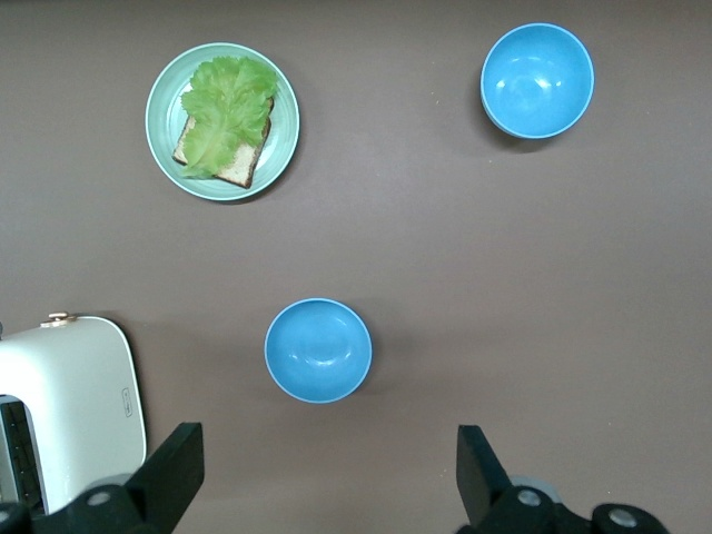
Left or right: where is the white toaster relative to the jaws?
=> left
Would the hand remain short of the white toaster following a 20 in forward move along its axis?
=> no
